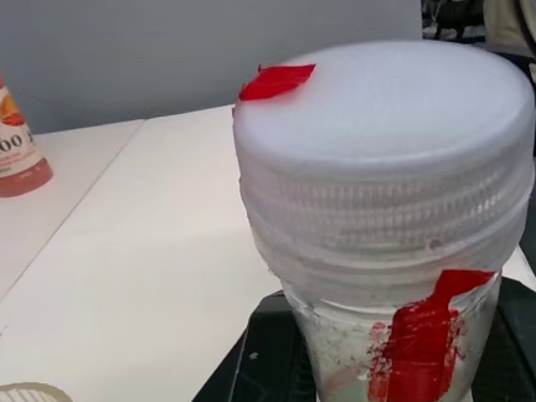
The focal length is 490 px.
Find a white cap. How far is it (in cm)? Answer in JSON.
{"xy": [411, 140], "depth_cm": 5.4}
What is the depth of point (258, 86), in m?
0.07
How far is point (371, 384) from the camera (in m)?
0.07
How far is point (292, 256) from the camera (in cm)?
6.0
